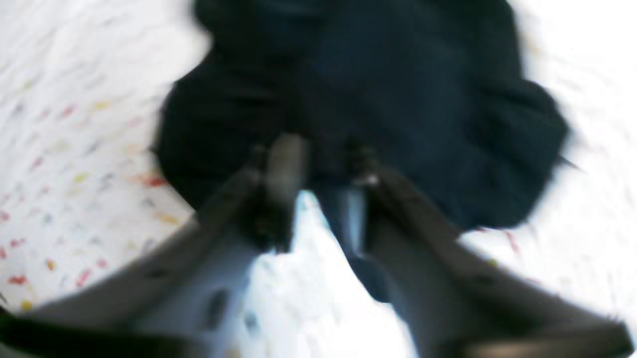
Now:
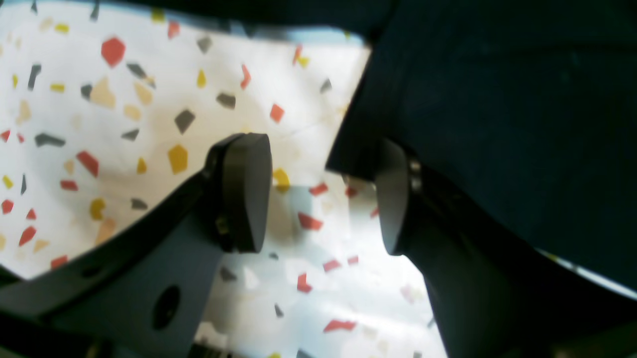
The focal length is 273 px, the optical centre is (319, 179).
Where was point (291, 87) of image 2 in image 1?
[299, 252]
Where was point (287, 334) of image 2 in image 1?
out of view
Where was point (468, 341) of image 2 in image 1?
on the gripper
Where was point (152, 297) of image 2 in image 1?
on the gripper
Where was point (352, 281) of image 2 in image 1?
out of view
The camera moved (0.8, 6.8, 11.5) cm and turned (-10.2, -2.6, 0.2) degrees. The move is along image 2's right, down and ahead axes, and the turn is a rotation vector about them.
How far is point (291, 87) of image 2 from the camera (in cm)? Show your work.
Same point in image 1: (299, 252)
Lens distortion: small
With the camera's turn undone = (299, 252) rotated by (10.2, 2.6, -0.2) degrees = (312, 202)
Parallax in y = 202 - 87 = 115 px
Pixels from centre = 202 - 179 = 23 px
Depth = (focal length * move down - pixels from centre * move ahead) / parallax = (273 * 6.8 - 23 * 11.5) / 115 = (1856.4 - 264.5) / 115 = 1591.9 / 115 = 13.8 cm
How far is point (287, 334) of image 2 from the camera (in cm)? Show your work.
Same point in image 1: out of view, so can't triangulate
Depth by eye: about 15.4 cm
